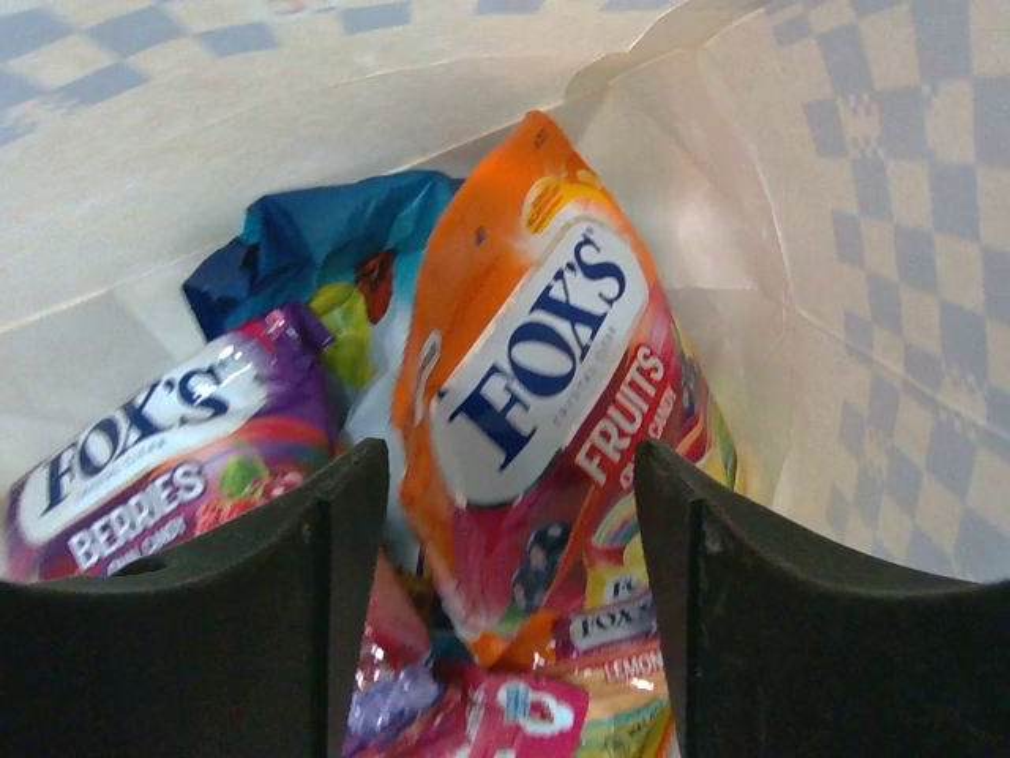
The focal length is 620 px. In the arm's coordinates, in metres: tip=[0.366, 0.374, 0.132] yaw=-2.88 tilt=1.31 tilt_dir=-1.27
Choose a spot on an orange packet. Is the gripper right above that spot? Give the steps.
Orange packet: pixel (521, 349)
Spot straight below the gripper: (512, 456)
Offset right in the image ≈ 0.004 m
Offset up in the image ≈ 0.025 m
Image right, in the arm's axes = (cos(yaw), sin(yaw)) = (cos(-2.88), sin(-2.88)) = (-0.966, -0.259)
Image up, in the arm's axes = (-sin(yaw), cos(yaw)) = (0.259, -0.966)
Move = offset right · image right + offset up · image up = 0.004 · (-0.966, -0.259) + 0.025 · (0.259, -0.966) = (0.003, -0.025) m
New position = tip + move = (0.366, 0.374) + (0.003, -0.025) = (0.369, 0.349) m
Distance to move = √(0.003² + (-0.025)²) = 0.025 m
Lined up (within 0.02 m)? 0.025 ≥ 0.02, so no
